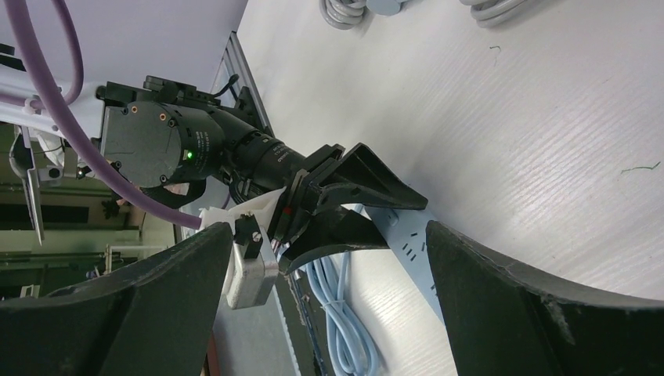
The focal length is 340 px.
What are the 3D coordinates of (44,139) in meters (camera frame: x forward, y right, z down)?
(0.781, -0.666, -0.117)

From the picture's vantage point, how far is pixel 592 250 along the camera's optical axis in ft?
0.685

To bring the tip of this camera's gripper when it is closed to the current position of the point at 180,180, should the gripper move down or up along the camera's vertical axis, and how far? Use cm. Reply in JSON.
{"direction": "up", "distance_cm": 2.3}

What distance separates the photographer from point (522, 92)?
0.823 feet

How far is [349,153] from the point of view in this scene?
27.9 cm

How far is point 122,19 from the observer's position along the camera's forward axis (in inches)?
28.19

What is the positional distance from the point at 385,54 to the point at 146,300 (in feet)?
1.172

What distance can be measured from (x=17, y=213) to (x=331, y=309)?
5722mm

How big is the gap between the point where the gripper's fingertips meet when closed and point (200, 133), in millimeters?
134

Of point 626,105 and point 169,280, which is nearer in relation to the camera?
point 169,280

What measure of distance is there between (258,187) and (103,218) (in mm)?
6111

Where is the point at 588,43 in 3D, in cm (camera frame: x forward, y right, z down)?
(21.9, 16.9, -9.5)

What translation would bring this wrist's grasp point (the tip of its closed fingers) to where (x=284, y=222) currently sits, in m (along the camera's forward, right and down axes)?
(0.104, -0.032, 0.008)

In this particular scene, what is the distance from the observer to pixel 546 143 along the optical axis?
23.5cm

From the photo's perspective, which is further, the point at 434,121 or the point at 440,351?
the point at 434,121

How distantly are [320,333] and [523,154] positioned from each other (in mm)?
316

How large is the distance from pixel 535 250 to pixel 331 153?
0.168 m

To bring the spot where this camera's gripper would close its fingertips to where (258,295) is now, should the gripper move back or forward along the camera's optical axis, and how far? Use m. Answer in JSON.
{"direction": "forward", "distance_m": 0.061}

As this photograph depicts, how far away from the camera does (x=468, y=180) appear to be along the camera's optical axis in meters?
0.281

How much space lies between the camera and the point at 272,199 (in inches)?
9.72

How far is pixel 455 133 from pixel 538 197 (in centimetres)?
8.8

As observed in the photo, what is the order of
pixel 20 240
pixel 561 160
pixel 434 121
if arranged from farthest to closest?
1. pixel 20 240
2. pixel 434 121
3. pixel 561 160

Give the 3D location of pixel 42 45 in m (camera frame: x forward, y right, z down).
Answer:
(0.689, -0.590, -0.294)

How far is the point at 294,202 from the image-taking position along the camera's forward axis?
247 mm

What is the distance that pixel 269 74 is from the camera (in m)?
0.620

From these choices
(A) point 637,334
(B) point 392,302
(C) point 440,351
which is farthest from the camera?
(B) point 392,302

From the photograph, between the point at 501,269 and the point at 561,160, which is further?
the point at 561,160
